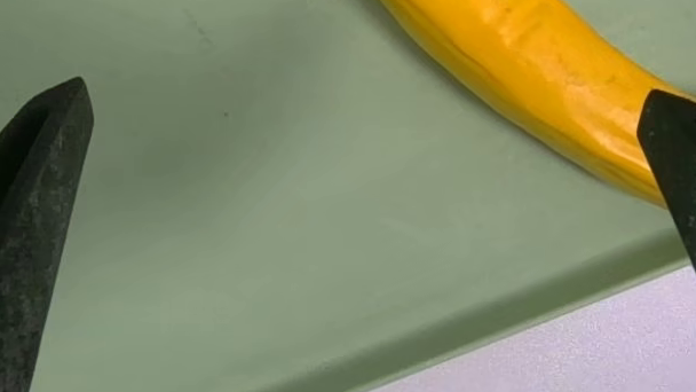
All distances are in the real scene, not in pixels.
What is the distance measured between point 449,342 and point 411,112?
0.076 meters

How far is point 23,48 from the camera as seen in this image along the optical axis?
0.715ft

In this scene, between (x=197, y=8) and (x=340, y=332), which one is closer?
(x=197, y=8)

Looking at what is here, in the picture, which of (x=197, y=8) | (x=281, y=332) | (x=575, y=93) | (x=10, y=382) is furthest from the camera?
(x=281, y=332)

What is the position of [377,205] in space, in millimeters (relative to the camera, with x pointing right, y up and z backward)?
(9, -3, -238)

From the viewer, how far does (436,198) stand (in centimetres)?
23.9

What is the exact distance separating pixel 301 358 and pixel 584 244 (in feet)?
0.325

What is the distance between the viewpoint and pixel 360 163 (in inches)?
9.23

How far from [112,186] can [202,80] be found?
0.044m

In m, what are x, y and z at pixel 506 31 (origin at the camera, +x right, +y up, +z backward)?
(0.041, 0.043, -0.194)

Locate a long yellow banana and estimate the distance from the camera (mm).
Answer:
(524, 36), 194 mm

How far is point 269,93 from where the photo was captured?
0.227 m

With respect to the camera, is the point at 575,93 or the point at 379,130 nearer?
the point at 575,93

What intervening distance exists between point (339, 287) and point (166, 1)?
0.105 metres

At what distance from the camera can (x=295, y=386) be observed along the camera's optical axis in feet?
0.812

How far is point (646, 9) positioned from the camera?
232 mm

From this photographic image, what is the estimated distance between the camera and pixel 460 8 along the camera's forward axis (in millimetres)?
192

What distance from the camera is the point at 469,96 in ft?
0.765
